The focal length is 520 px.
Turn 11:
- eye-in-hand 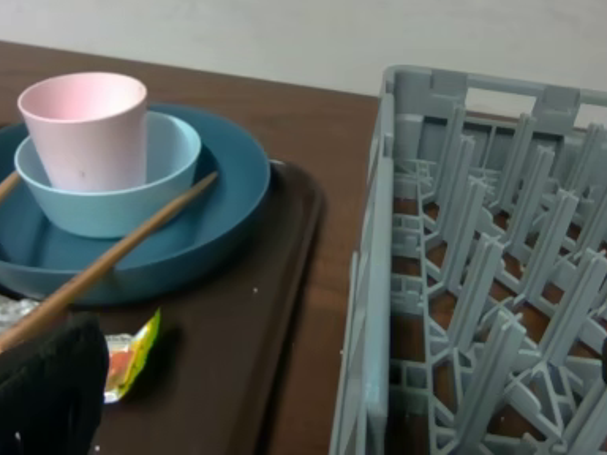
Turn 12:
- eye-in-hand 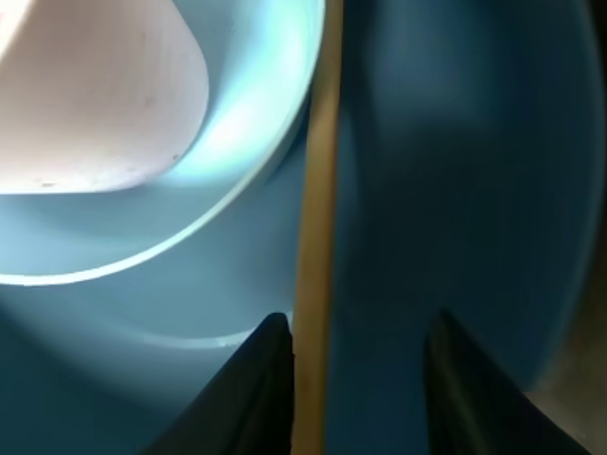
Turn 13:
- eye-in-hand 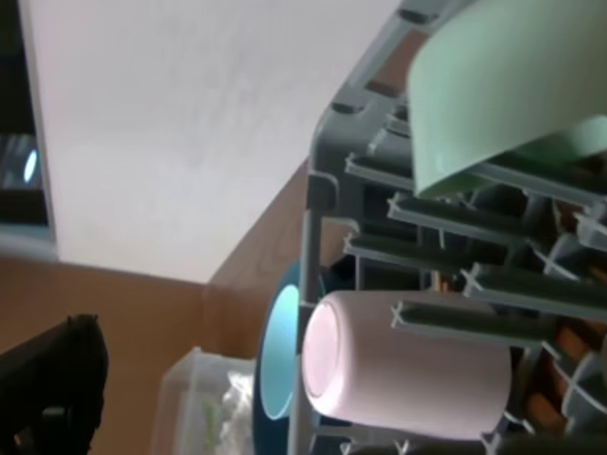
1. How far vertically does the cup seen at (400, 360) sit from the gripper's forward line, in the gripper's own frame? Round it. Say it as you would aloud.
down by four inches
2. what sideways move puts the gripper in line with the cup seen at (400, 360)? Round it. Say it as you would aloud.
right by one inch
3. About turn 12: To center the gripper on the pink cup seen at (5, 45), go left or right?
left
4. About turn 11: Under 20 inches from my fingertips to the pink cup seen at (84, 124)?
yep
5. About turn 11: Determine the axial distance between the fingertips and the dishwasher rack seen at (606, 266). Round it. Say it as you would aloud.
five inches
